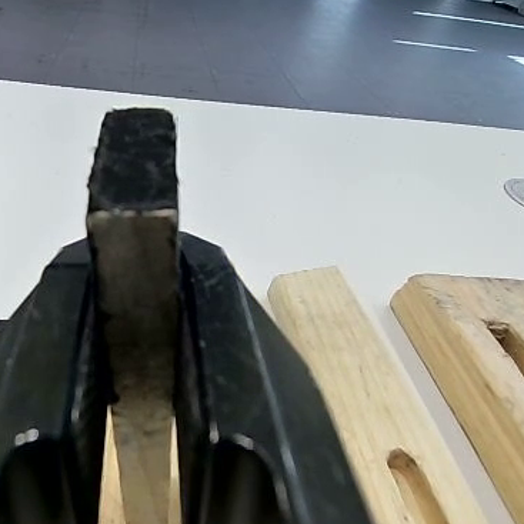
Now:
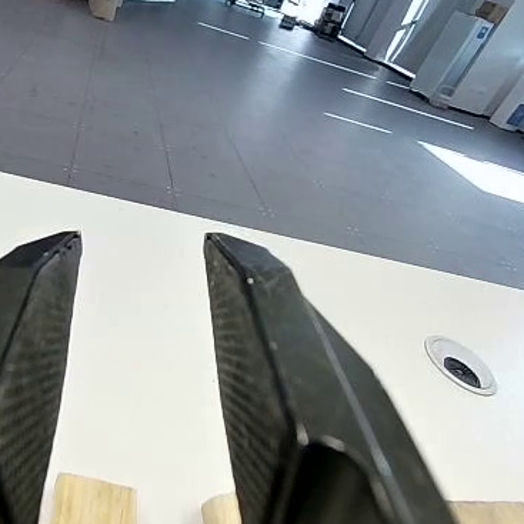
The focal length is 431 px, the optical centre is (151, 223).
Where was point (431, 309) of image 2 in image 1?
[512, 158]
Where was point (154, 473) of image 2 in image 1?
hidden
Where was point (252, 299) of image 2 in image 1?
on the gripper
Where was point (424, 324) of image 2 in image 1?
[503, 170]
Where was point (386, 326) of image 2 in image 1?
[456, 172]
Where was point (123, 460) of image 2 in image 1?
hidden
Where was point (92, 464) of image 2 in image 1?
hidden
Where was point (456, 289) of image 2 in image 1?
out of view
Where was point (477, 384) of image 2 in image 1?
out of view
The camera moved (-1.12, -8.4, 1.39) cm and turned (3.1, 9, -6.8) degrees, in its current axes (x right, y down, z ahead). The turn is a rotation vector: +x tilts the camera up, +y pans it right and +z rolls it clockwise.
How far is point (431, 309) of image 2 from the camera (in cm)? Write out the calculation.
In image 1: (512, 158)
Lens distortion: small
Without the rotation = (512, 158) rotated by (-3.1, -9, 6.8) degrees = (412, 222)
Parallax in y = 222 - 309 = -87 px
Pixels from centre = 222 - 223 = -1 px
Depth = (focal length · move down - pixels from centre · move ahead) / parallax = (431 · (-8.4) - (-1) · 1.39) / (-87) = (-3620.4 - (-1.39)) / (-87) = -3619.01 / (-87) = 41.6 cm
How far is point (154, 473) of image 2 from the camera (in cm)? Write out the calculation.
In image 1: hidden, so can't triangulate
Depth ≈ 22.0 cm
